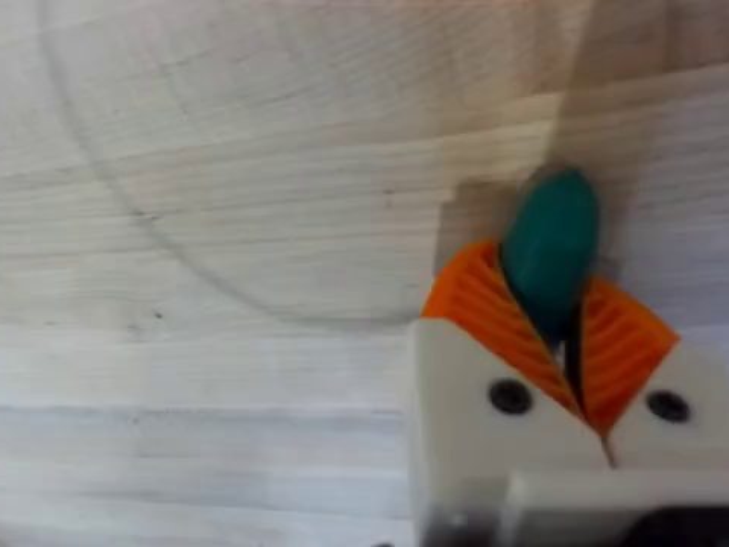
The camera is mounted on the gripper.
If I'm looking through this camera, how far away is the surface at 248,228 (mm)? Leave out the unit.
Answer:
219
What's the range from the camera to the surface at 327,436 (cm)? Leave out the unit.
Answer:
26.4
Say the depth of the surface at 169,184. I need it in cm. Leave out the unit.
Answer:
21.9
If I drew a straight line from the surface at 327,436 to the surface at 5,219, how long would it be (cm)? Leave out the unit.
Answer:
17.3
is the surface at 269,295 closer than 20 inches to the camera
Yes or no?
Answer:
Yes
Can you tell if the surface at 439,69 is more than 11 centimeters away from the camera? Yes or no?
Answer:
Yes
